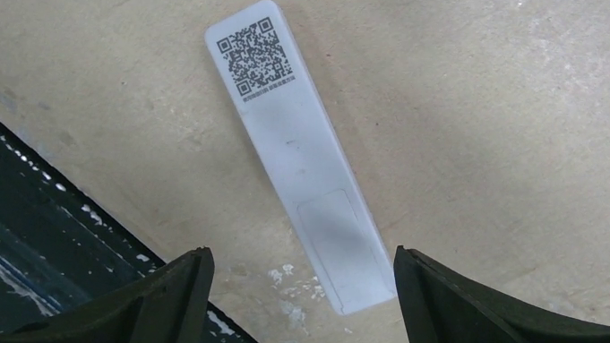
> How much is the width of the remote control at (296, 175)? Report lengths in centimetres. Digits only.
3.5
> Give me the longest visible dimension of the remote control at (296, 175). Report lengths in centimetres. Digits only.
14.8
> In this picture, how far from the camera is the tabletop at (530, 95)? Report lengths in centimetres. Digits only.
18.1
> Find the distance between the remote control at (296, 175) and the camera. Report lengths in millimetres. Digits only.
177
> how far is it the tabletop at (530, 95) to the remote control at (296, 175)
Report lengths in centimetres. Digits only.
11.6
